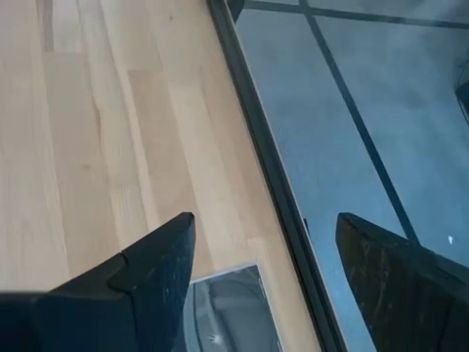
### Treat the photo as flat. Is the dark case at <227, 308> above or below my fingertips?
below

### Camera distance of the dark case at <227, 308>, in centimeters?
34.0

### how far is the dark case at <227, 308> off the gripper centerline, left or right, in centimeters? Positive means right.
-1.7

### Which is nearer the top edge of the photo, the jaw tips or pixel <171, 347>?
the jaw tips

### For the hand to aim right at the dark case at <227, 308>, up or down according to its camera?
down

